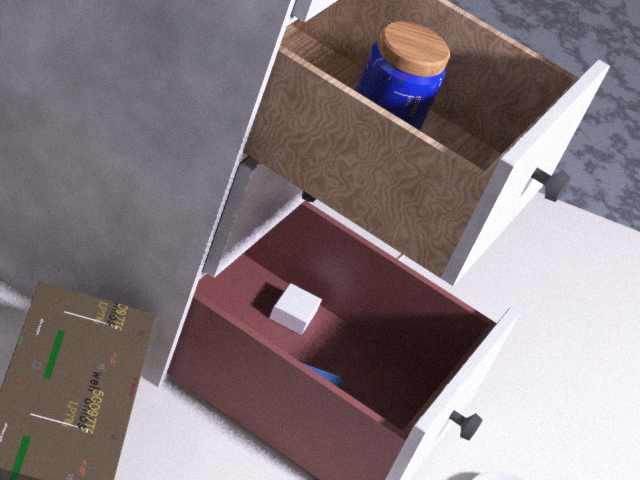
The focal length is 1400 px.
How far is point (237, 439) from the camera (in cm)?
132.8
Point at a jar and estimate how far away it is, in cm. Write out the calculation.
Pixel: (405, 71)
Endpoints: (369, 55), (439, 86)
Span in the image = √((439 − 369)² + (86 − 55)²) = 77 px
Actual span ≈ 6.4 cm
Depth = focal length × actual span / span in the image = 1400 × 6.4 / 77 = 116.4 cm
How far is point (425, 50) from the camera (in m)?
1.16
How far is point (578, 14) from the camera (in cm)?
416.3
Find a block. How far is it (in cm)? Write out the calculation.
Pixel: (295, 308)
Endpoints: (278, 300), (312, 317)
Span in the image = √((312 − 278)² + (317 − 300)²) = 38 px
Actual span ≈ 3.9 cm
Depth = focal length × actual span / span in the image = 1400 × 3.9 / 38 = 143.7 cm
